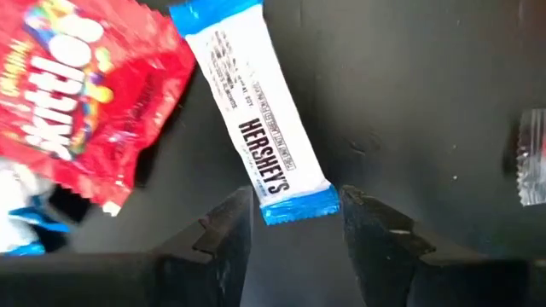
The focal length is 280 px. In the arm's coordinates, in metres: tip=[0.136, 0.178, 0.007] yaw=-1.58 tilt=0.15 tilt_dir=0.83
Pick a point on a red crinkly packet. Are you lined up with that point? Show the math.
Red crinkly packet: pixel (97, 60)
Going straight down, the gripper lands at: (299, 197)
Offset right in the picture ≈ -0.070 m
Offset up in the picture ≈ 0.051 m
Picture right, in the arm's axes = (cos(yaw), sin(yaw)) = (cos(-1.58), sin(-1.58)) = (-0.009, -1.000)
Picture up, in the arm's axes = (-sin(yaw), cos(yaw)) = (1.000, -0.009)
Move = offset right · picture right + offset up · picture up = -0.070 · (-0.009, -1.000) + 0.051 · (1.000, -0.009) = (0.052, 0.070) m
Target = tip + move = (0.136, 0.178) + (0.052, 0.070) = (0.188, 0.248) m
Length of the move = √(0.052² + 0.070²) = 0.087 m
Lined up (within 0.02 m)? 0.087 ≥ 0.02, so no
